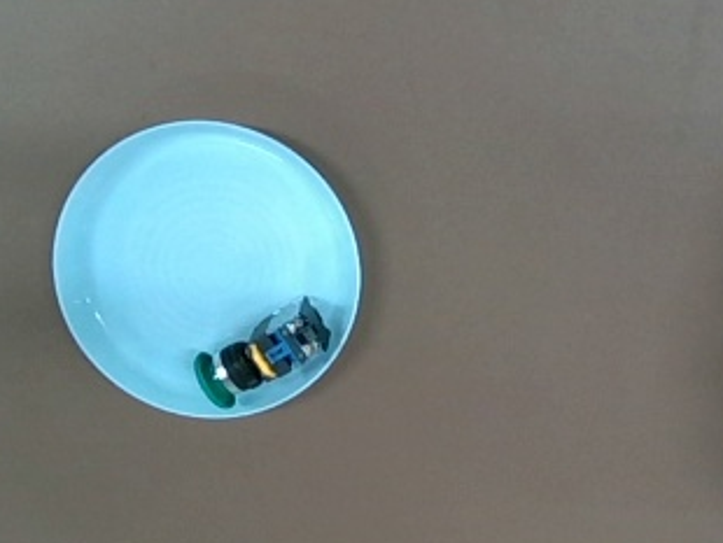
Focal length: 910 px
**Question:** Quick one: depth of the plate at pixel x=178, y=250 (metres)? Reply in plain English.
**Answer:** The estimated depth of the plate at pixel x=178, y=250 from the camera is 0.573 metres.

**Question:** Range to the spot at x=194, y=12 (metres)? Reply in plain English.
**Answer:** The scene depth at the spot at x=194, y=12 is 0.535 metres.

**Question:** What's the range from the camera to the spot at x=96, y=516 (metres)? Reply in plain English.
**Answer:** The distance from the camera to the spot at x=96, y=516 comes out to 0.627 metres.

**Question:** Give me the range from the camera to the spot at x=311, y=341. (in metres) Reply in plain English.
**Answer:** The camera is separated from the spot at x=311, y=341 by 0.557 metres.

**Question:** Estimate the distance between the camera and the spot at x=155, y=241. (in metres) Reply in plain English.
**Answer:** The spot at x=155, y=241 lies at roughly 0.572 metres from the camera.

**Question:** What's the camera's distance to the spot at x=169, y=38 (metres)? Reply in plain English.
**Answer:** From the viewpoint of this photo, the spot at x=169, y=38 is 0.540 metres away.

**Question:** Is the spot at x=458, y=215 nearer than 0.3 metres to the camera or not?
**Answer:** No.

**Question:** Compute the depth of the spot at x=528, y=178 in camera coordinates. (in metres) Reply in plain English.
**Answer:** The camera sees the spot at x=528, y=178 at a depth of 0.543 metres.

